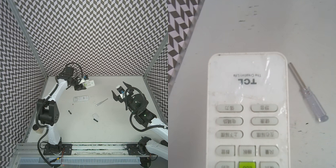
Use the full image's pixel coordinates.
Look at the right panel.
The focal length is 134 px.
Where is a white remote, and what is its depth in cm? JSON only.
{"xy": [247, 97], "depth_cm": 8.9}
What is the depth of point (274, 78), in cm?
9.0
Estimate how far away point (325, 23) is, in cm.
33.3
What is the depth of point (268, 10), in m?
0.385
